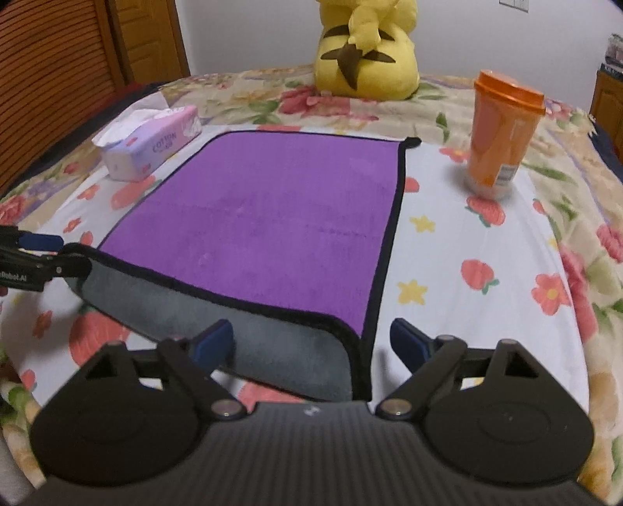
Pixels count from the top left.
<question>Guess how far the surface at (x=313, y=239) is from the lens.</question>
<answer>Approx. 0.246 metres.</answer>
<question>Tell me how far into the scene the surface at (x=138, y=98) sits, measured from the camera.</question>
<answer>Approx. 0.688 metres.</answer>
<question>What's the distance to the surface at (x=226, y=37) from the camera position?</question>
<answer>Approx. 1.351 metres.</answer>
